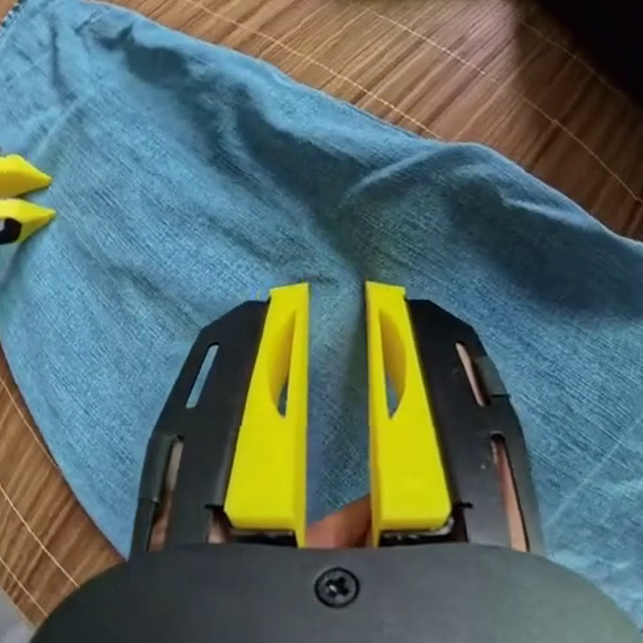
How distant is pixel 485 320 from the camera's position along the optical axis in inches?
7.05

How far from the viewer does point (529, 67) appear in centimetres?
21.6

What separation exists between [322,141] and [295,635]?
214 millimetres

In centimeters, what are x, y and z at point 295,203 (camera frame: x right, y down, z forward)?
(-1.6, -6.9, 20.9)

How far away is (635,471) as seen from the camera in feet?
0.535

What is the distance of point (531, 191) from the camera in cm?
16.1

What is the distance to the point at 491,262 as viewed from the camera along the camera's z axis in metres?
0.180

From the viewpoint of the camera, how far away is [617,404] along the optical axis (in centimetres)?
16.4

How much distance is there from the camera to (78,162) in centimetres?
24.3

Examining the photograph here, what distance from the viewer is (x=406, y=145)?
0.603 ft

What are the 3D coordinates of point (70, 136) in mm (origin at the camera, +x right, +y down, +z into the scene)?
(-216, -154, 246)

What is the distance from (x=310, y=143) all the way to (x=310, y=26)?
5.59 inches

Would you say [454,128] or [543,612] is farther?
[454,128]

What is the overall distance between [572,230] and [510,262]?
0.037m

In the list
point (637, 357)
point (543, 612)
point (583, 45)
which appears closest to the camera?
point (543, 612)

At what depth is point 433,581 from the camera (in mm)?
45

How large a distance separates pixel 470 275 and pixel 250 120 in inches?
6.52

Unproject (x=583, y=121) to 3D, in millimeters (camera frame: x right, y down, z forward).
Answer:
(198, -152, 209)

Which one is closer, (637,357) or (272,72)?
(637,357)

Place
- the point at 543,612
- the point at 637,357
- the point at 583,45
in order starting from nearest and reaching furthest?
the point at 543,612 < the point at 637,357 < the point at 583,45

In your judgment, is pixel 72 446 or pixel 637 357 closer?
pixel 637 357

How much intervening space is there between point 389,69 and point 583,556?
14.29 inches

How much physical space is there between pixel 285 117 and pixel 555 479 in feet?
0.881
